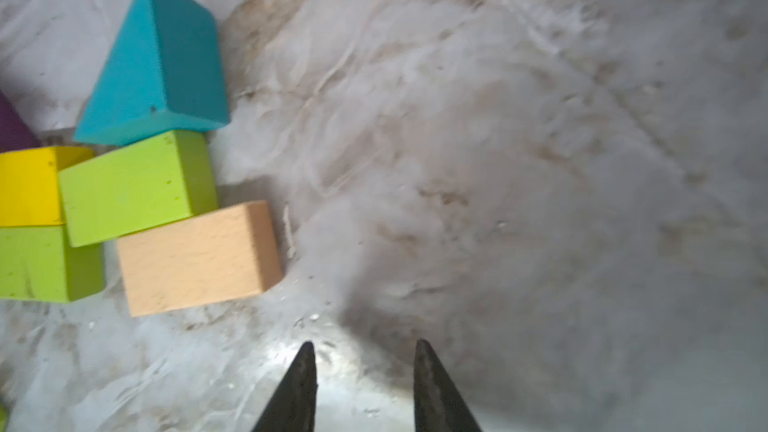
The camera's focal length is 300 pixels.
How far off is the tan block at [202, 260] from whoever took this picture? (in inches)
4.2

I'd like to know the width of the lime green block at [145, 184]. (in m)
0.029

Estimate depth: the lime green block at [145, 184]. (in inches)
4.3

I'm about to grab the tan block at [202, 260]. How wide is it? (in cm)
2.9

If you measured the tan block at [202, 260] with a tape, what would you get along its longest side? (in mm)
60

